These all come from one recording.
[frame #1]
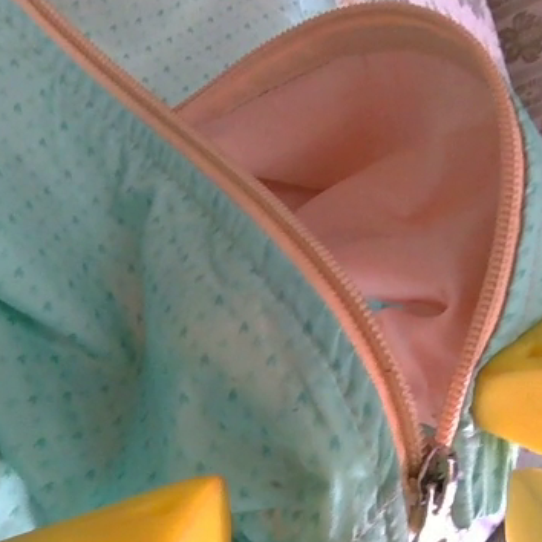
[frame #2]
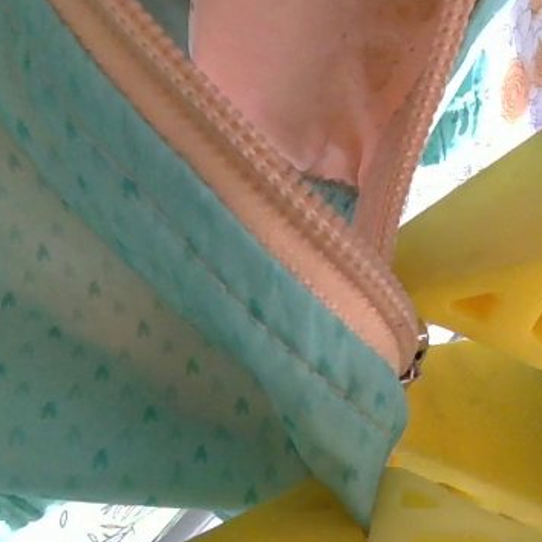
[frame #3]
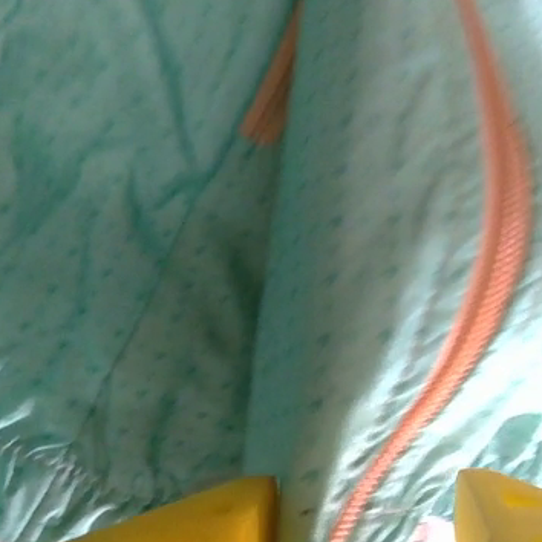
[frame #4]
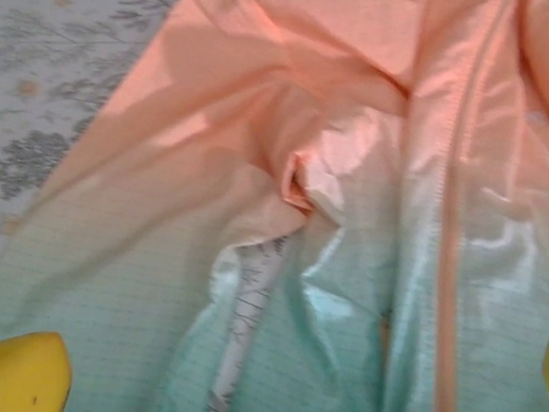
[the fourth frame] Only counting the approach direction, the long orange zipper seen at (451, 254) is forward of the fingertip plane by 19.9 centimetres.
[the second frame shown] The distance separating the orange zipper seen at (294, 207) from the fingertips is 5.3 centimetres.
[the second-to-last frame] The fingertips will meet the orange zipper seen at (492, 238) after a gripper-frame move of 2.8 centimetres right, 2.3 centimetres up and 5.5 centimetres forward.
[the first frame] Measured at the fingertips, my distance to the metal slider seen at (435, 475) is 3.1 centimetres.
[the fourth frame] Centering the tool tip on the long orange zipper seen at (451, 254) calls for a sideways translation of 10.2 centimetres right.
